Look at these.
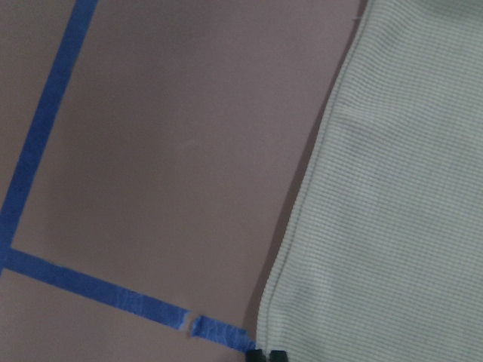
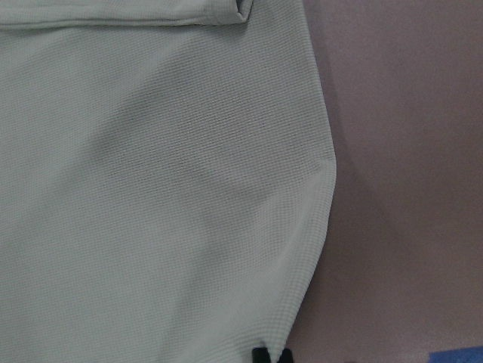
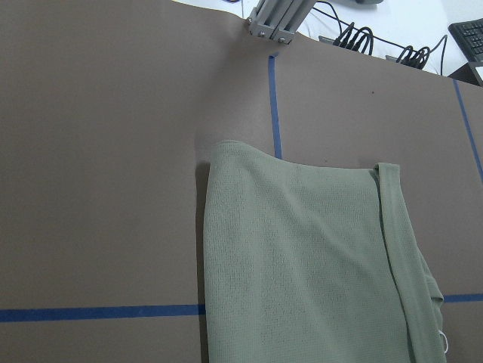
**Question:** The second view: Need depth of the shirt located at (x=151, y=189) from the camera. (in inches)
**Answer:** 9.7 inches

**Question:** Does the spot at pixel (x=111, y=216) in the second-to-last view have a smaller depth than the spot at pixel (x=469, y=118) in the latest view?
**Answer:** Yes

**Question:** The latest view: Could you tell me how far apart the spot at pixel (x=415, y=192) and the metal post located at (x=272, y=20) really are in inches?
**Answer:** 13.0 inches

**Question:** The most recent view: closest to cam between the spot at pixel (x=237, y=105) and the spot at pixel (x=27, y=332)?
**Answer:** The spot at pixel (x=27, y=332)

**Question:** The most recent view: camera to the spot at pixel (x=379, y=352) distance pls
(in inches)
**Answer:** 16.1 inches

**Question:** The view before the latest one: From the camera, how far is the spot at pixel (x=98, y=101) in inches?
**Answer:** 10.1 inches

